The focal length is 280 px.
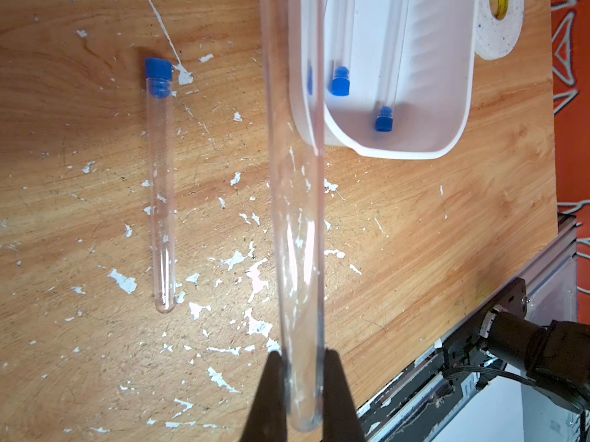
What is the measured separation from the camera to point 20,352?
185 mm

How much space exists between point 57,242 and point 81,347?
6.8cm

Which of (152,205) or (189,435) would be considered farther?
(189,435)

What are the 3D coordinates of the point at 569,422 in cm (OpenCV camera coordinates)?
(64.0, 44.1, 65.1)

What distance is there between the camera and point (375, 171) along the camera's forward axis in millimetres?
288

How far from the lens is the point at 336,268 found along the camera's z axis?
28.2cm

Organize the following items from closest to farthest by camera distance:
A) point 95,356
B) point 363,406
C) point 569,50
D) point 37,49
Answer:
point 37,49
point 95,356
point 363,406
point 569,50

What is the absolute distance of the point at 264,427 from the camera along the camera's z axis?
0.068m

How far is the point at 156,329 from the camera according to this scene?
21.8 centimetres

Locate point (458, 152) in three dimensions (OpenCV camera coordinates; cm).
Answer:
(20.7, -8.1, 34.3)

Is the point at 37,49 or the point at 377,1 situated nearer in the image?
the point at 37,49

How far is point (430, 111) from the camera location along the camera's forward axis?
0.265 metres

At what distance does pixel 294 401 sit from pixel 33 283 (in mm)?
187

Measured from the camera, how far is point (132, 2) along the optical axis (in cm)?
18.0

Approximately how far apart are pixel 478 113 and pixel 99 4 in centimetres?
39.9

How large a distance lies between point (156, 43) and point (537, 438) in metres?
0.875

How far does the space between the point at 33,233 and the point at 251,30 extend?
7.60 inches

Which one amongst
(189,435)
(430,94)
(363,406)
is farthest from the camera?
(363,406)

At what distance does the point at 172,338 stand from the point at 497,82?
1.530ft

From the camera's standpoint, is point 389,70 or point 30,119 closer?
point 30,119

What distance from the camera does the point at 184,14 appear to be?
0.633 feet

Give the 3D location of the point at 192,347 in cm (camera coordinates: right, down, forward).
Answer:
(-7.9, 9.2, 23.2)

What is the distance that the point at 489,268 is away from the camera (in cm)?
40.9
